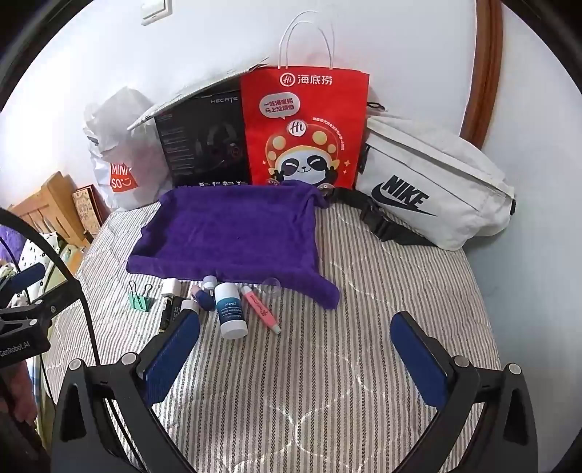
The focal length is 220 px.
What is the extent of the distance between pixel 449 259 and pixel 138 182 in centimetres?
69.3

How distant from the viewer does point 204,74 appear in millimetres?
371

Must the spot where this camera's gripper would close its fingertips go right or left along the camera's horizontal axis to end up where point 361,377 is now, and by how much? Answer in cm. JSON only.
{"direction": "right", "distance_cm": 8.4}

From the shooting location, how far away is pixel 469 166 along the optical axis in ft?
0.876

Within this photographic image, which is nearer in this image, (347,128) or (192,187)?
(347,128)

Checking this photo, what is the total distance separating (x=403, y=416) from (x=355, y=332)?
0.143 meters

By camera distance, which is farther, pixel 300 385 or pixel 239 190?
pixel 239 190

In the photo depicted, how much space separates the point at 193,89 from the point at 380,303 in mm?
475

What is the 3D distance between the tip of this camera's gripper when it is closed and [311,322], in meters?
0.186

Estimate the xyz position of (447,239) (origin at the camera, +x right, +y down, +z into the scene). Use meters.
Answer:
(0.296, -0.015, 0.362)

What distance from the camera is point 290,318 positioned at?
307 millimetres

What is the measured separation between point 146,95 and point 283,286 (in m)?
0.602

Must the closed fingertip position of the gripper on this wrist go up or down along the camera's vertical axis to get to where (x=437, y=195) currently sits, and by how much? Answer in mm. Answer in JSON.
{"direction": "up", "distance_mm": 127}

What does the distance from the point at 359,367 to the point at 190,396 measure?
228mm

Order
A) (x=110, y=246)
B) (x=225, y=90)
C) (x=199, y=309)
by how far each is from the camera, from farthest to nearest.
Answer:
(x=110, y=246)
(x=225, y=90)
(x=199, y=309)

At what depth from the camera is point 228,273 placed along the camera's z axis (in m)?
0.327

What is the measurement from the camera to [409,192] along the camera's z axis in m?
0.369

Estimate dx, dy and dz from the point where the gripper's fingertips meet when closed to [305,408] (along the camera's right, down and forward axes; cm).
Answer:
(1.1, 16.0, 9.2)

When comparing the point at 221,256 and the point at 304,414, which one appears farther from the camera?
the point at 221,256

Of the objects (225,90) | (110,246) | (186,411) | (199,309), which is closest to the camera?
(186,411)

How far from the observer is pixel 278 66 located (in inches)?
11.48

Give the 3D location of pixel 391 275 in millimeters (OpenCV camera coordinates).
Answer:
(161, 48, 349)

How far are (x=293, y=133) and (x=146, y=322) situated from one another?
425mm

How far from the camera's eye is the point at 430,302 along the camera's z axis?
0.312m

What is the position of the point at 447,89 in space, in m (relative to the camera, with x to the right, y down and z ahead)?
(0.367, -0.381, 0.343)

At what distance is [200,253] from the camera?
378 mm

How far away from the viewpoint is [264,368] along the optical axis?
258 mm
